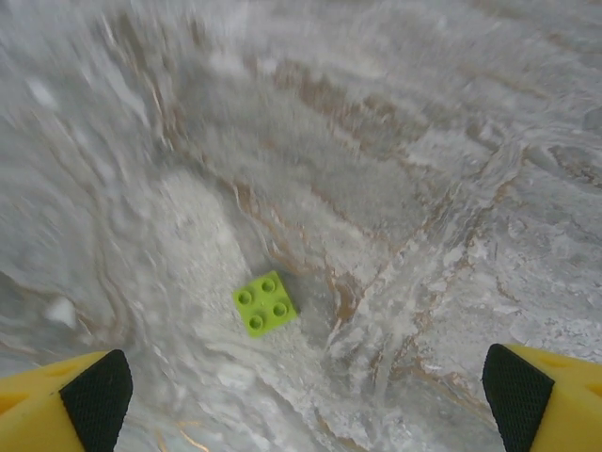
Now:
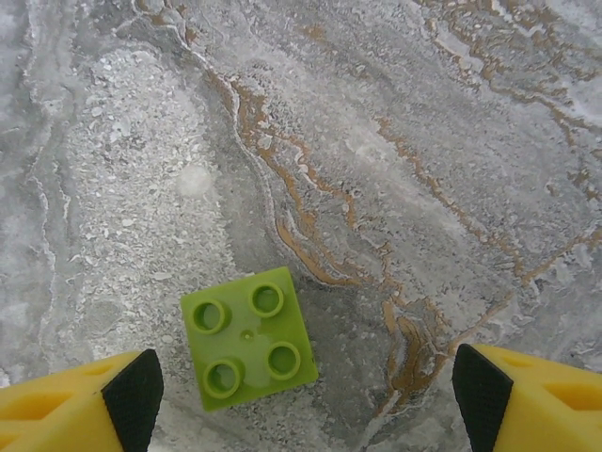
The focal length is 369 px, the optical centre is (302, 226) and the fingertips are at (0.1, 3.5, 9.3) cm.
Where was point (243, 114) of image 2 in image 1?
[240, 196]
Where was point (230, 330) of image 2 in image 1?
[255, 302]
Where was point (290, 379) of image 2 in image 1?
[283, 317]
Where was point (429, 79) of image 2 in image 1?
[333, 157]
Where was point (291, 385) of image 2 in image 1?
[285, 321]
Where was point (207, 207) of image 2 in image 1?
[233, 248]
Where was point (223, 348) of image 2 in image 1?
[253, 311]
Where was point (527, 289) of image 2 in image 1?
[396, 257]
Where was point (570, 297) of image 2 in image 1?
[418, 257]
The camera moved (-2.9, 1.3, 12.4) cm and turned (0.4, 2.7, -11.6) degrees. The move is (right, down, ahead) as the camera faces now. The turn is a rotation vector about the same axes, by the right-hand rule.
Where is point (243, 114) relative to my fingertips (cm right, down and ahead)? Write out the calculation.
Match in image 1: (240, 196)
Lens distortion: small
Without the rotation = (240, 196) rotated by (-0.4, -2.7, 11.6) degrees = (229, 185)
Disparity in y = 185 - 114 = 71 px
Pixels from centre = 185 - 226 = -41 px
Depth = (focal length * move down - pixels from centre * move ahead) / disparity = (369 * 1.3 - (-41) * 12.4) / 71 = (479.7 - (-508.4)) / 71 = 988.1 / 71 = 13.9 cm
Right of the camera = (x - centre x) * depth / focal length = (243 - 302) * 13.9 / 369 = -2.2 cm
Down from the camera = (y - centre y) * depth / focal length = (114 - 226) * 13.9 / 369 = -4.2 cm
From the fingertips = (right, down, depth) - fingertips = (-2.2, -4.2, 13.9) - (0.1, 3.5, 9.3) = (-2.3, -7.7, 4.6) cm
Between the fingers? no
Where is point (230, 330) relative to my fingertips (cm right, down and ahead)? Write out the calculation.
Match in image 1: (255, 302)
Lens distortion: small, but the parallax is too slight for a reliable depth
Depth by eye ≈ 9.9 cm
Right of the camera = (x - centre x) * depth / focal length = (230 - 302) * 9.9 / 369 = -1.9 cm
Down from the camera = (y - centre y) * depth / focal length = (330 - 226) * 9.9 / 369 = 2.8 cm
From the fingertips = (right, down, depth) - fingertips = (-1.9, 2.8, 9.9) - (0.1, 3.5, 9.3) = (-2.0, -0.7, 0.6) cm
Between the fingers? maybe
